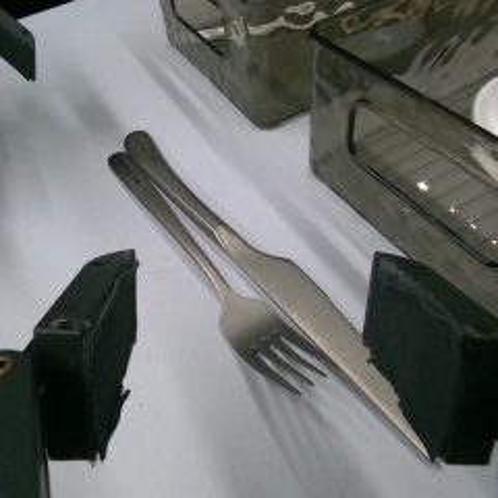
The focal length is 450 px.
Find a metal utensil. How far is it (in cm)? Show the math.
Position in the image: (289, 285)
Opposite edges: (272, 299), (302, 270)
Apparent size = √((302 - 272)² + (299 - 270)²) = 42 px
True size ≈ 1.9 cm
Depth = focal length · true size / apparent size = 450 · 1.9 / 42 = 20.4 cm
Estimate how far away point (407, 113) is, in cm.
15.6
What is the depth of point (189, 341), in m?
0.192
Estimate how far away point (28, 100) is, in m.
0.343
